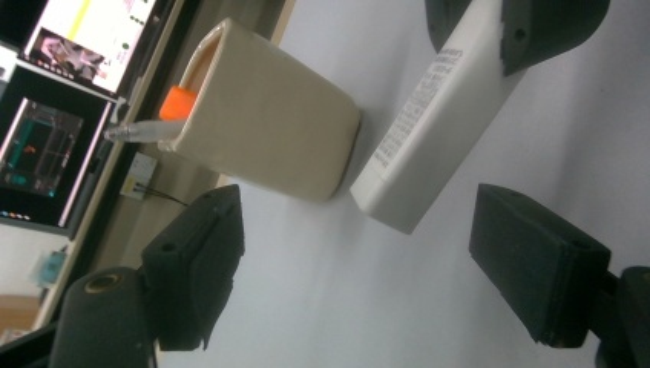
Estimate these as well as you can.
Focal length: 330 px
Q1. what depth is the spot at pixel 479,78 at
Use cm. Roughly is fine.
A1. 9 centimeters.

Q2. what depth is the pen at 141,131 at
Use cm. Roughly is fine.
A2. 18 centimeters.

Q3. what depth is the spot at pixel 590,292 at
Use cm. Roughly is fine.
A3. 6 centimeters.

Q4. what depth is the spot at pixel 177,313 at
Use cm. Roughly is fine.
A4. 7 centimeters.

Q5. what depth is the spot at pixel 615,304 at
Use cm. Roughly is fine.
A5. 6 centimeters.

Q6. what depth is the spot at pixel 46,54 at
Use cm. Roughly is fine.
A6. 145 centimeters.

